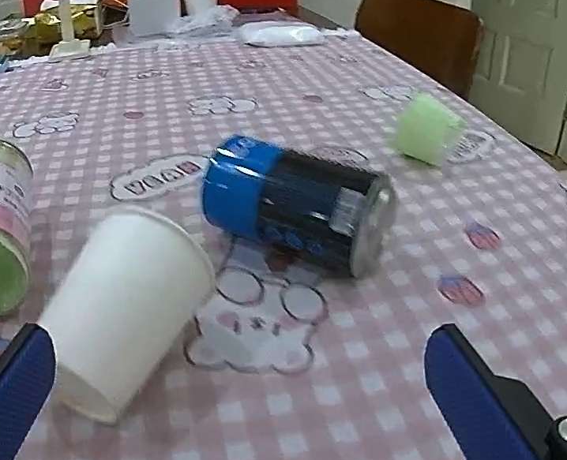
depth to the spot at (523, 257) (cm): 32.2
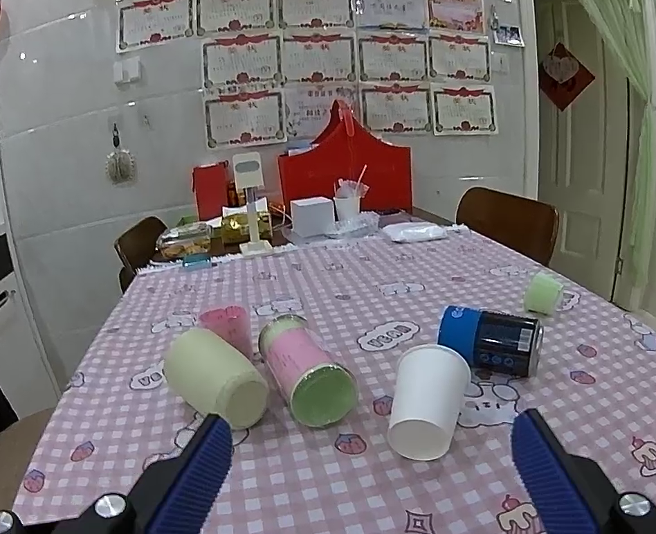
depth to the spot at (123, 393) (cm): 46.1
